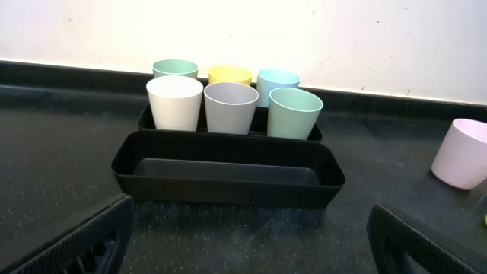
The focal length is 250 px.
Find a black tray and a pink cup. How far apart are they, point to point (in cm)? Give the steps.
Black tray: pixel (227, 169), depth ≈ 33.6 cm
Pink cup: pixel (463, 153), depth ≈ 34.9 cm
Gap in the image plane ≈ 33.7 cm
Depth gap = 34.9 − 33.6 = 1.3 cm
Total distance = √(gap in the image plane² + depth gap²) = √(33.7² + 1.3²) = 33.7 cm
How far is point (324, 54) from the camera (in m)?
0.453
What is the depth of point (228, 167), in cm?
33.9
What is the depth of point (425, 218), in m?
0.297
